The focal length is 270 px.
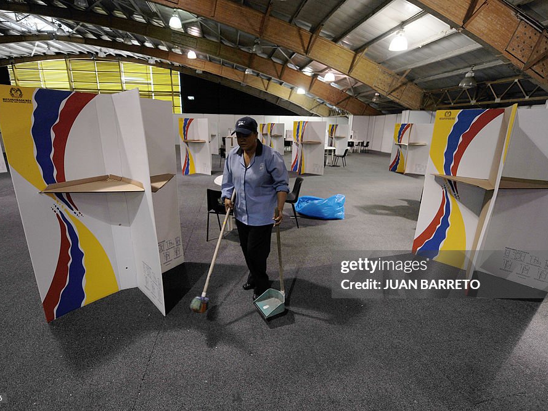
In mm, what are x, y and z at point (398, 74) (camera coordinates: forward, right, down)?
(10656, 4882, -5133)

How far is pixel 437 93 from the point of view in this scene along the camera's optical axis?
1171cm

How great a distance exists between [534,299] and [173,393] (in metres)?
3.30

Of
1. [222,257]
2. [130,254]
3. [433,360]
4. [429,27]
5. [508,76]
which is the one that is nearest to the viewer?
[433,360]

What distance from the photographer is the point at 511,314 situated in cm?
243

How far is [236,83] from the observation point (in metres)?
18.3

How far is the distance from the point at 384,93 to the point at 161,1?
27.2 ft

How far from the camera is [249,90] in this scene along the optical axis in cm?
1873

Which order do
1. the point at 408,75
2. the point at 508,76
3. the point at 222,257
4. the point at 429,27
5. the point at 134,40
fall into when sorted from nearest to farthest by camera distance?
1. the point at 222,257
2. the point at 429,27
3. the point at 508,76
4. the point at 408,75
5. the point at 134,40

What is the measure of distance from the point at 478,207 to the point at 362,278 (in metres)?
1.41

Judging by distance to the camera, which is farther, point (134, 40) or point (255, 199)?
point (134, 40)

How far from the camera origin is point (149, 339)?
2.03 metres

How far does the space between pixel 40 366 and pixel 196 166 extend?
7530 mm

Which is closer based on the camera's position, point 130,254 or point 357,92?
point 130,254

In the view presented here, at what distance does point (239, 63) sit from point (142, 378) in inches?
482

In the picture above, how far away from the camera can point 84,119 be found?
6.66ft

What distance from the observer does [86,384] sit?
1.67 meters

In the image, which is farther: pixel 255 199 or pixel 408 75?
pixel 408 75

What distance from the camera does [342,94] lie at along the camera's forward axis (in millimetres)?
15226

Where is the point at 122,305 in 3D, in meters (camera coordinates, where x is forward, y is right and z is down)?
(2.38, -1.35, 0.90)

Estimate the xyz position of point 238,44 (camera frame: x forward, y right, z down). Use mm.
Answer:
(10869, -1455, -6532)

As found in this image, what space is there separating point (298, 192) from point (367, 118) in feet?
49.8

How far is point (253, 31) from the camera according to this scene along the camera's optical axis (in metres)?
7.78
